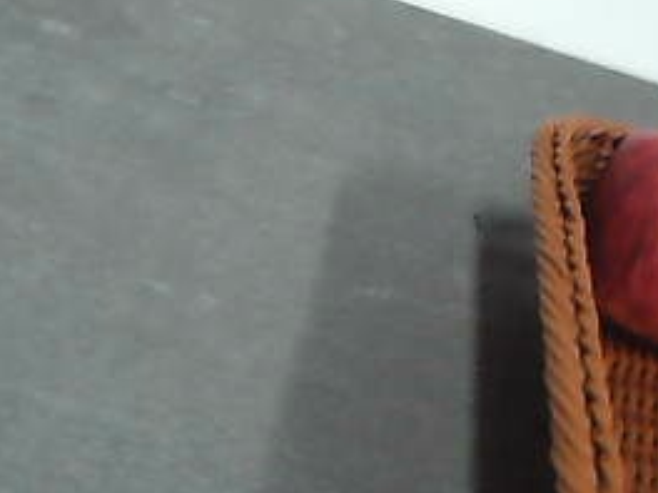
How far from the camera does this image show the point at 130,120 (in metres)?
0.47

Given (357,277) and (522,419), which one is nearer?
(522,419)

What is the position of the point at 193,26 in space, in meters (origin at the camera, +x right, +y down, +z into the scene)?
(-0.070, -0.114, 0.587)

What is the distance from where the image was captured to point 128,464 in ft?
0.97

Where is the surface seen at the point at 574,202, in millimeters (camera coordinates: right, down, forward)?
(80, -14, 377)

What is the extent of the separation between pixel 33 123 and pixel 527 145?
257mm

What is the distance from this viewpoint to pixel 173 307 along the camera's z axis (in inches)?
14.35

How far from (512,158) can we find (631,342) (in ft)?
0.56

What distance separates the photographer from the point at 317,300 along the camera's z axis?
0.40 meters

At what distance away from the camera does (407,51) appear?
0.66 m

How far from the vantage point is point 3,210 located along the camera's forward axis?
38.4 centimetres

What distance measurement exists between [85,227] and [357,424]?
0.12 m

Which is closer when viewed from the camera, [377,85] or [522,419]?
[522,419]

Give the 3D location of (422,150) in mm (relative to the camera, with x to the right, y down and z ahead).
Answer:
(44, -45, 535)

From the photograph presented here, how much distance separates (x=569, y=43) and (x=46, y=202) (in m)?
0.43

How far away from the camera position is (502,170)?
1.783 ft

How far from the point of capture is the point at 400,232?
0.46 m

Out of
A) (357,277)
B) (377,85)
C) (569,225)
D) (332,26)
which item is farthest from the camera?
(332,26)

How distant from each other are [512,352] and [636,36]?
0.38m

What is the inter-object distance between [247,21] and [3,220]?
0.900 ft

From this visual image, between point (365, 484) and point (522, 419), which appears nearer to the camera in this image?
point (365, 484)

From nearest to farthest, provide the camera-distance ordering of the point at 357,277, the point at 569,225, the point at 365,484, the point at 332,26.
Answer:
the point at 365,484, the point at 569,225, the point at 357,277, the point at 332,26

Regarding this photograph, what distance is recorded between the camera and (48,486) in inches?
11.06
